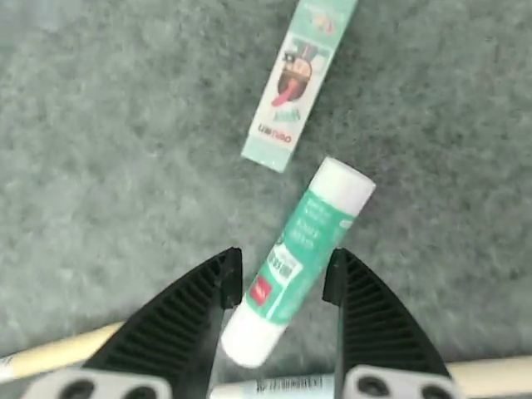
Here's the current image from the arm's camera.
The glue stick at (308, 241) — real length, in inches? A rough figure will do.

3 inches

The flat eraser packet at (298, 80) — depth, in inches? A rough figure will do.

5 inches

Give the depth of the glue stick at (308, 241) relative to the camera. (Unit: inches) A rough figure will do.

5 inches

